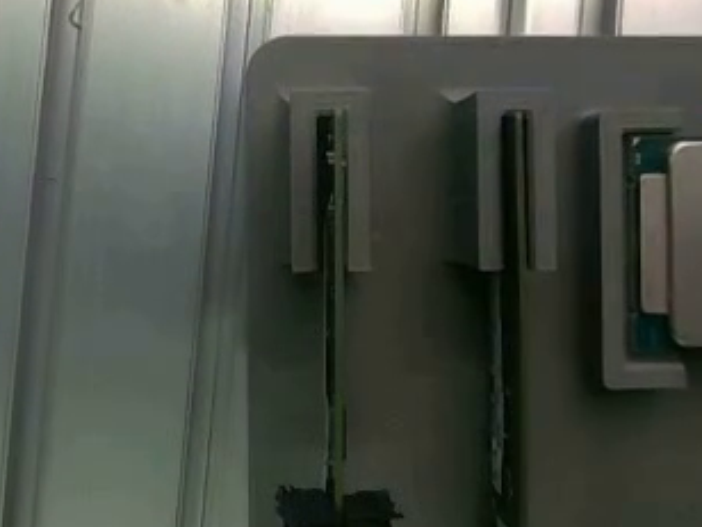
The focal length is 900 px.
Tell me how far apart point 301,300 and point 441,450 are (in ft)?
0.15

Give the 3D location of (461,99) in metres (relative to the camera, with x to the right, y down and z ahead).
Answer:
(0.024, -0.036, 0.197)

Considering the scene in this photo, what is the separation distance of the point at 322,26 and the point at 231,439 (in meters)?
0.10

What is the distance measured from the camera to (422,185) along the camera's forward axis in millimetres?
197

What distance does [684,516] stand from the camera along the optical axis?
0.21m

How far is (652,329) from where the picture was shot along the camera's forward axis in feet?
0.64

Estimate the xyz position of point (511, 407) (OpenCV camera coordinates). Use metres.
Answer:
(0.033, 0.029, 0.190)

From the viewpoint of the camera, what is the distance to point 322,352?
19.5cm

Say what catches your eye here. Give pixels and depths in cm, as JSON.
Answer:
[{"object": "ram", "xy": [331, 309], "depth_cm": 18.5}]

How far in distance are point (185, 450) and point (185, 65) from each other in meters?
0.09

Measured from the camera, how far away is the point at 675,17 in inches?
8.14

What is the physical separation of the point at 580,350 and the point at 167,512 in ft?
0.32

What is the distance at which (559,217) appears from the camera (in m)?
0.20

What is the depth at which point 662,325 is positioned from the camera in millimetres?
195

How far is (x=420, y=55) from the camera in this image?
0.20 m
